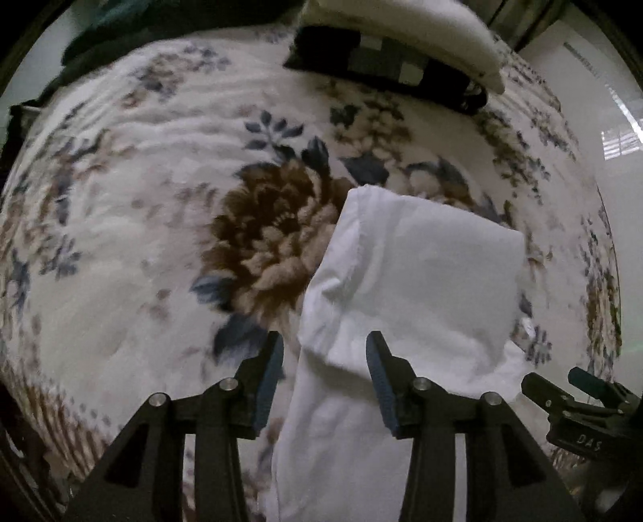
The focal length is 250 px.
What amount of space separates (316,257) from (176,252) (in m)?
0.131

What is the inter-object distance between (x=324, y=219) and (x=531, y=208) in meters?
0.350

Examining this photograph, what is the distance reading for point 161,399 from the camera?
64 mm

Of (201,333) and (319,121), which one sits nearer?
(201,333)

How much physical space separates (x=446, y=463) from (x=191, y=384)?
0.202 metres

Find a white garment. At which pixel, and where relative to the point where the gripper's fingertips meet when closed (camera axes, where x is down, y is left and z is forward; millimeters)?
(421, 288), offset (-20, -79, 57)

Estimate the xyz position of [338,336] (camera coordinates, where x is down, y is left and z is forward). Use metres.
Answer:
(0.049, -0.011, 0.177)

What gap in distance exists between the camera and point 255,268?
0.206 meters

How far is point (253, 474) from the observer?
6.37 inches

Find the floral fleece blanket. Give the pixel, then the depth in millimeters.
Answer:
(120, 225), 191 millimeters

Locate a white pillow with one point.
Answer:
(406, 23)

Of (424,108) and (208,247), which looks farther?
(424,108)

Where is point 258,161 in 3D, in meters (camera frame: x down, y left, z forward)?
(-0.112, 0.067, 0.229)

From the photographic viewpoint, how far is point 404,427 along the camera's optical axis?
0.064 meters

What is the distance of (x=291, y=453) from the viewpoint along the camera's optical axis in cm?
17.0

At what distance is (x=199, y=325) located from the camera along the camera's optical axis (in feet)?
0.614

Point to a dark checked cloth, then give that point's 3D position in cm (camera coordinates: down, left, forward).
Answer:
(381, 64), at (-28.7, -8.0, 24.6)

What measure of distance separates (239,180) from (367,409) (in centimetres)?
24.3

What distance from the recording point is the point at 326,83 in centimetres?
27.5

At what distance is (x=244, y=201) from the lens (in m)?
0.217
